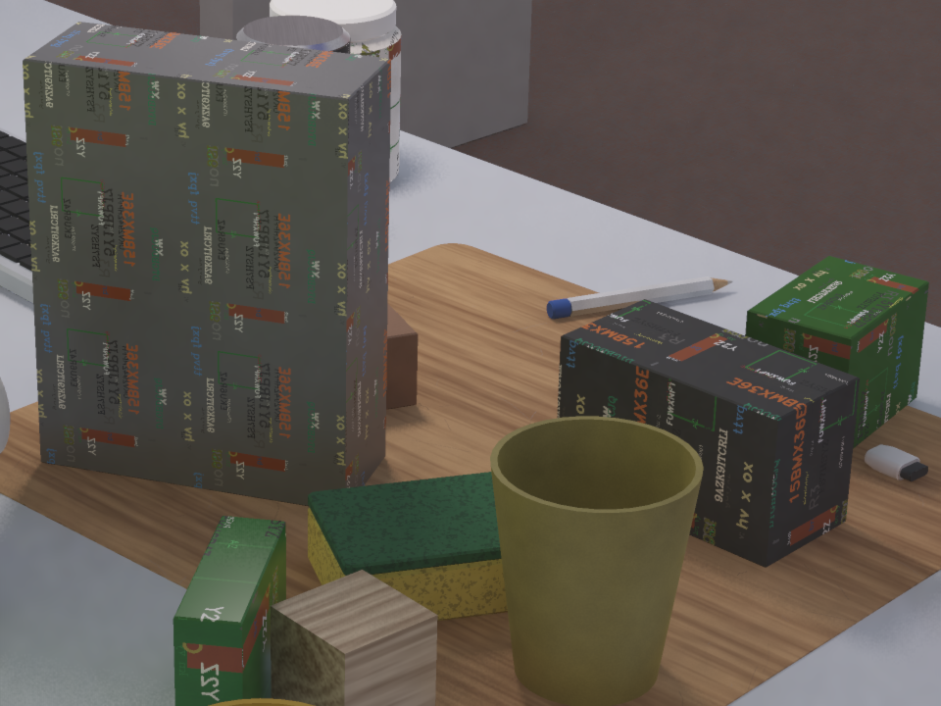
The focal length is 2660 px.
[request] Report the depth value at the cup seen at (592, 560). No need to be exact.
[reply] about 1.1 meters
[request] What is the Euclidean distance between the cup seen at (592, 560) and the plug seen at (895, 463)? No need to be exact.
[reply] about 0.3 meters
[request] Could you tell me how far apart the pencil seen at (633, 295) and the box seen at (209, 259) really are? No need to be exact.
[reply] about 0.3 meters
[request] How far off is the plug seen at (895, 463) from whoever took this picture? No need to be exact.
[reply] about 1.3 meters
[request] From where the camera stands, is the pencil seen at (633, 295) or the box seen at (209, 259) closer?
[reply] the box
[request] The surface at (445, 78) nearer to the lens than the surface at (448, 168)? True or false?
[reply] false
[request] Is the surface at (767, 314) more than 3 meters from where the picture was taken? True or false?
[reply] false
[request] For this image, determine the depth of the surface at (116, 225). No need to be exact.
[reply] about 1.2 meters
